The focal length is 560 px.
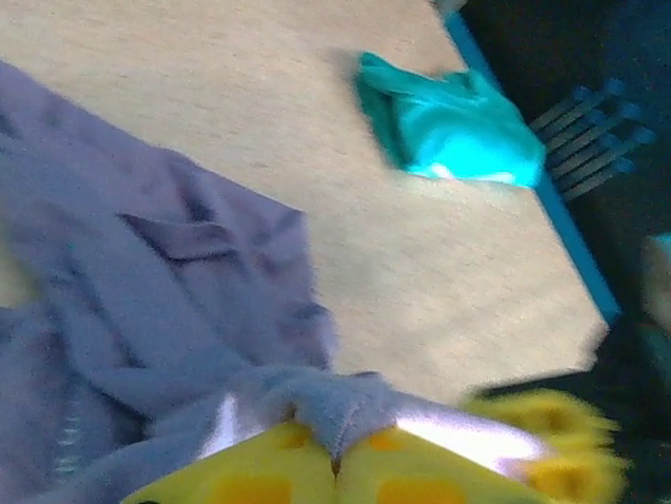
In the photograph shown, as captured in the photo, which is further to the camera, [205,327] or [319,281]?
[319,281]

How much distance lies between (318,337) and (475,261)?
256 mm

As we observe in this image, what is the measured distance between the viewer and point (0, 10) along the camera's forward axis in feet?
1.428

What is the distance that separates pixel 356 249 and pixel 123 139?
0.227 meters

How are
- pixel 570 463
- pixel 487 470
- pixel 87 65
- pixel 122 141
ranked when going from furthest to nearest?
pixel 87 65 → pixel 122 141 → pixel 570 463 → pixel 487 470

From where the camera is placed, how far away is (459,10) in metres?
0.850

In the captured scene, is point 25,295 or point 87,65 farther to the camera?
point 87,65

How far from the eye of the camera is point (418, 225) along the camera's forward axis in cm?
58.8

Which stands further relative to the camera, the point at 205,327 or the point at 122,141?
the point at 122,141

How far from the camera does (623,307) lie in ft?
2.412

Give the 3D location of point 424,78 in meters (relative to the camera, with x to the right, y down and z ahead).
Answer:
(0.097, -0.190, 0.606)

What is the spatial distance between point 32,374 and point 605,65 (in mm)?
713

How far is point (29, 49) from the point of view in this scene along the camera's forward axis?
0.434m

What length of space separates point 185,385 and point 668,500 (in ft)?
0.777

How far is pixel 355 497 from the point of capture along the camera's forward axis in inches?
2.58

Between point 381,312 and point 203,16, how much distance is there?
0.342 metres

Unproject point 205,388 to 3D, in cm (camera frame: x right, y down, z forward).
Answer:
(-7.4, 7.7, 31.5)

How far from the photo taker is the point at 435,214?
610 mm

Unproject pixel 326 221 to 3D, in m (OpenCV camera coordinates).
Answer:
(-0.008, -0.029, 0.524)

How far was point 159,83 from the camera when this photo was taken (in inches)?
19.21

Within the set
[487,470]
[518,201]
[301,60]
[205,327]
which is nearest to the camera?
[487,470]

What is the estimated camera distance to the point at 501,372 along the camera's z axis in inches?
22.09

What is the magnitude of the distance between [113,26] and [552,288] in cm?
54.9
